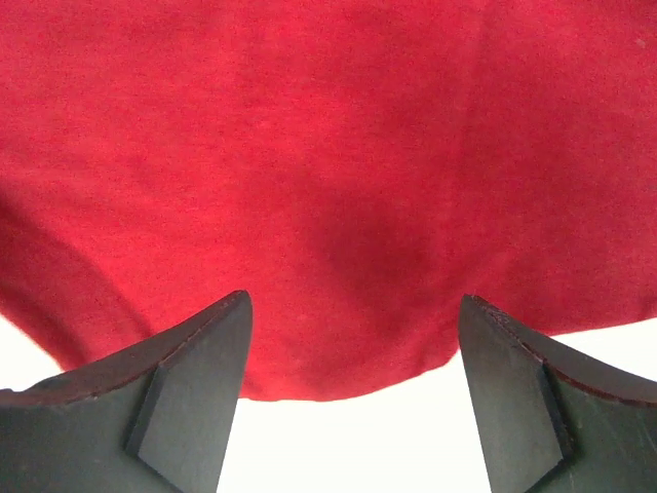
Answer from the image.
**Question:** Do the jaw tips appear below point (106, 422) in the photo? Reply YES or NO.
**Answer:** NO.

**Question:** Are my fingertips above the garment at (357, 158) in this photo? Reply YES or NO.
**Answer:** NO.

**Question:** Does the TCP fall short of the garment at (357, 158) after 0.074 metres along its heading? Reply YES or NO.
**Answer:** NO.

